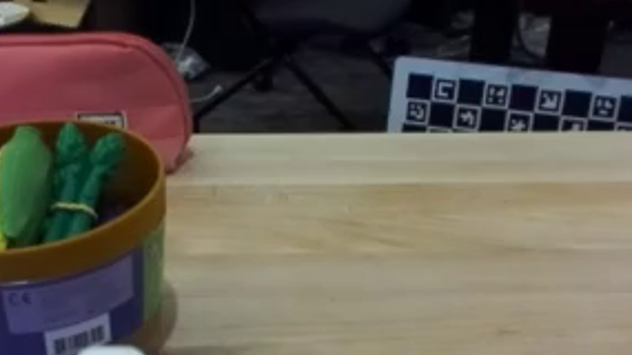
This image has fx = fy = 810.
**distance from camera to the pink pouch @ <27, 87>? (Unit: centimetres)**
The pink pouch @ <27, 87> lies at roughly 56.6 centimetres from the camera.

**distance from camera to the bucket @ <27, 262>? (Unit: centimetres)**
The bucket @ <27, 262> lies at roughly 35.8 centimetres from the camera.

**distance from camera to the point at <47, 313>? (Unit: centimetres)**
The point at <47, 313> lies at roughly 37.4 centimetres from the camera.

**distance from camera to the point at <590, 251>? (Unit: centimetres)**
The point at <590, 251> lies at roughly 53.1 centimetres from the camera.

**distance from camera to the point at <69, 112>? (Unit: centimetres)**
The point at <69, 112> lies at roughly 57.4 centimetres from the camera.

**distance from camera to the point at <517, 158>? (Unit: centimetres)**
The point at <517, 158> lies at roughly 64.2 centimetres from the camera.

